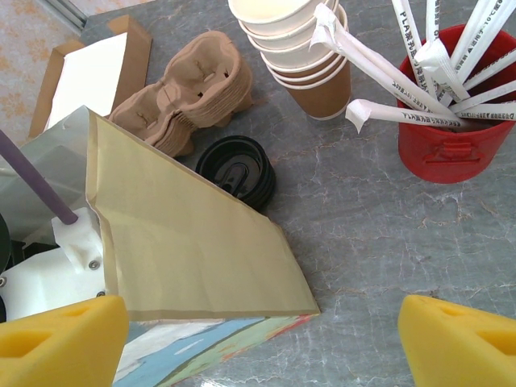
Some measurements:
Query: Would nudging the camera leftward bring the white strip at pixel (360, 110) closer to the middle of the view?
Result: no
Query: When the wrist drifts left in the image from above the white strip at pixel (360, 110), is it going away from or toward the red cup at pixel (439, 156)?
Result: away from
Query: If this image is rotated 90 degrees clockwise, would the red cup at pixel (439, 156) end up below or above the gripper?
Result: below
